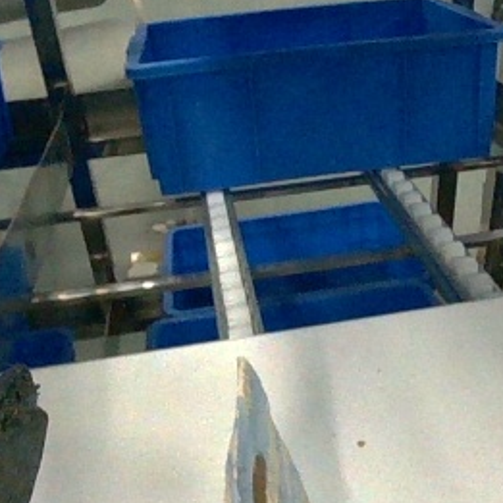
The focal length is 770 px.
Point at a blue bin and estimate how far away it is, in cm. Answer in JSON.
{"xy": [415, 106], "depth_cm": 98.2}
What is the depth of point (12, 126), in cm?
117.2
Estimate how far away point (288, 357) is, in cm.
56.0
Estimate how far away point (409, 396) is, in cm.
52.5
